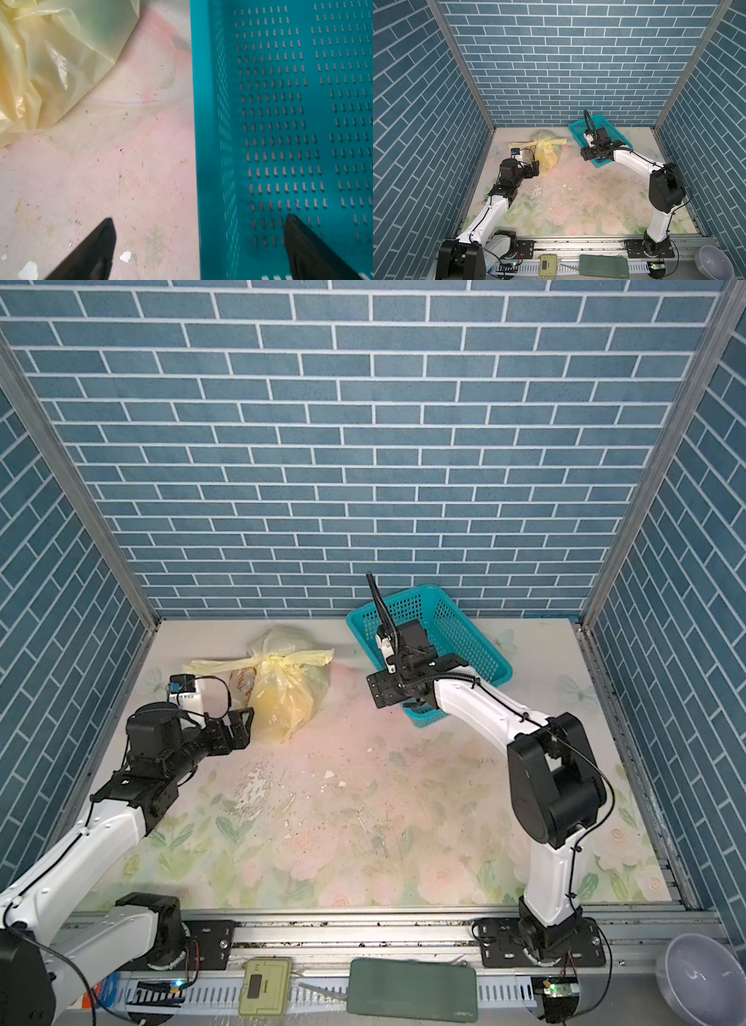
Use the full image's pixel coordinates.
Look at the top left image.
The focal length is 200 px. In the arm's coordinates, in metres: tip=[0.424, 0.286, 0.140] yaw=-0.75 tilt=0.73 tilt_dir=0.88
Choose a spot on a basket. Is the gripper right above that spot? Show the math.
Basket: at (308, 110)
Spot straight below the gripper: (195, 219)
Error right in the image ~ 0.120 m
Error up in the image ~ 0.081 m
Image right, in the arm's axes = (cos(yaw), sin(yaw)) = (cos(-0.75), sin(-0.75)) = (0.732, -0.682)
Image up, in the arm's axes = (-sin(yaw), cos(yaw)) = (0.682, 0.732)
Move = error right * image right + error up * image up = 0.120 * (0.732, -0.682) + 0.081 * (0.682, 0.732) = (0.143, -0.023) m
New position = tip + move = (0.424, 0.286) + (0.143, -0.023) = (0.567, 0.263) m
Distance to move = sqrt(0.143**2 + (-0.023)**2) = 0.145 m
Lined up (within 0.02 m)? 0.145 >= 0.02, so no
